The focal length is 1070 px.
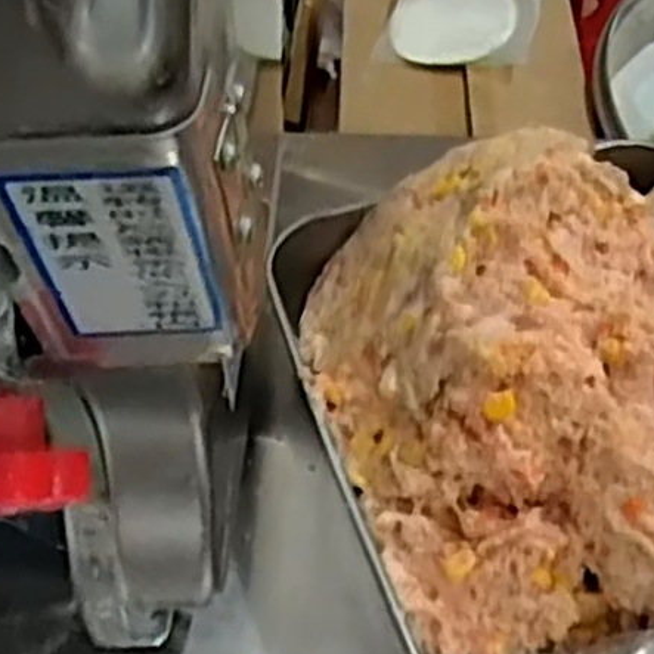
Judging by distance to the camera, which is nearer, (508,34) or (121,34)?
(121,34)

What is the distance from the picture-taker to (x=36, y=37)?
17.5 centimetres

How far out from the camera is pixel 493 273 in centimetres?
36.3

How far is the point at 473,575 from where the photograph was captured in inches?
13.79

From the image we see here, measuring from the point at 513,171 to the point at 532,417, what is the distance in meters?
0.095

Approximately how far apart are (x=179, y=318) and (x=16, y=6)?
0.081 m

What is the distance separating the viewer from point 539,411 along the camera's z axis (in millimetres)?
341

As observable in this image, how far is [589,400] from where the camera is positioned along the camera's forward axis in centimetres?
33.6

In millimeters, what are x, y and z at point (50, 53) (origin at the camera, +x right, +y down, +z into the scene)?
(-43, -44, 176)

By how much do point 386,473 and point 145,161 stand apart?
19.7 centimetres

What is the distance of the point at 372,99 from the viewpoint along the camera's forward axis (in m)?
0.858

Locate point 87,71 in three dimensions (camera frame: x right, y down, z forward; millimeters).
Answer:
(-38, -42, 179)

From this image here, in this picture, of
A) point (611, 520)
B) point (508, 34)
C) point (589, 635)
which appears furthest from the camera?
point (508, 34)

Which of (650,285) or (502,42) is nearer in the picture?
(650,285)

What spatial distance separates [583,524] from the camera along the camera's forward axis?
13.46 inches

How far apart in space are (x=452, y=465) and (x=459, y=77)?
1.767 feet

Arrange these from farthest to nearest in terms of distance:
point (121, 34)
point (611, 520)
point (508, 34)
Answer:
point (508, 34) → point (611, 520) → point (121, 34)

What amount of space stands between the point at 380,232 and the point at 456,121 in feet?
1.496

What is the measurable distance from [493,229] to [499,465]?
0.085 metres

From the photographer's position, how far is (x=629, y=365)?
1.126ft

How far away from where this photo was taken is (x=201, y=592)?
1.137 feet

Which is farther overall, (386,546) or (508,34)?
(508,34)

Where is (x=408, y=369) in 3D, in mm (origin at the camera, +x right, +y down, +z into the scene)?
(28, 14, 361)
